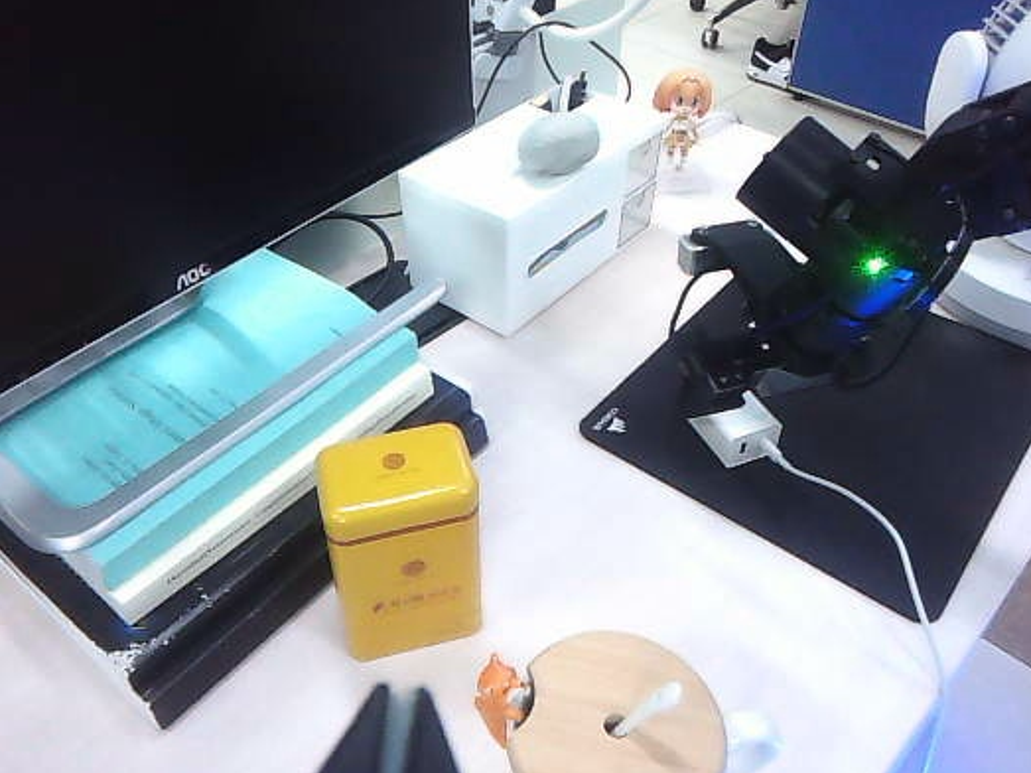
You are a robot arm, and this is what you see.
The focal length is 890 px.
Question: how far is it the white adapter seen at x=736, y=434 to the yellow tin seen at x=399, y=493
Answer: 281 mm

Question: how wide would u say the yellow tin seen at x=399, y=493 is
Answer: 81 mm

